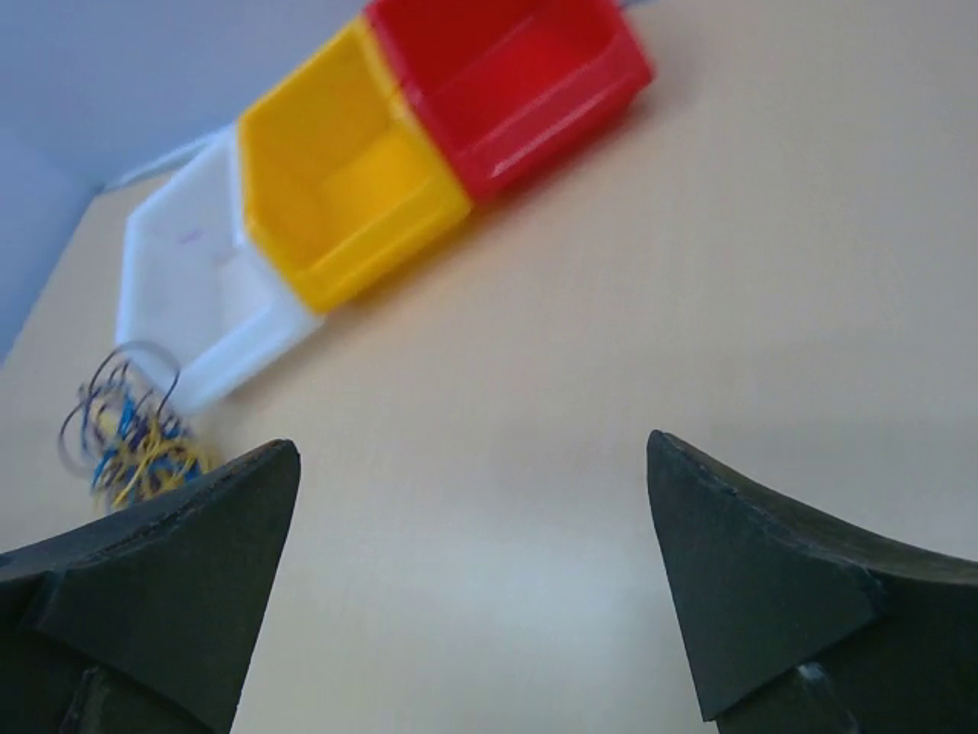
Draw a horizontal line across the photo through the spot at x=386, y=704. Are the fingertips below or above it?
The fingertips appear above the spot at x=386, y=704 in the photo.

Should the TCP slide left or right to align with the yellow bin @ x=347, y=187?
Left, that's it.

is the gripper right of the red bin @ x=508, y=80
no

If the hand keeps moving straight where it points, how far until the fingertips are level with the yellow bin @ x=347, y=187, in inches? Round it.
Still 13 in.

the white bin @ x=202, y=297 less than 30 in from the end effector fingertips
yes

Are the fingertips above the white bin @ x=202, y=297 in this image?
No.

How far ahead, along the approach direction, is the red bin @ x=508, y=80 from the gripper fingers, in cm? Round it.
33 cm.

